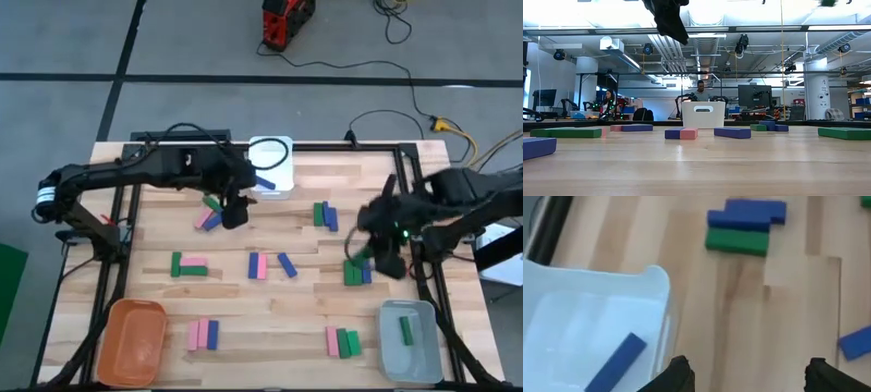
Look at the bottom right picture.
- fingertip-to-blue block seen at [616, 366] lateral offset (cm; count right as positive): -11.9
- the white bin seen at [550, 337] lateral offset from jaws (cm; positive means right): -20.8
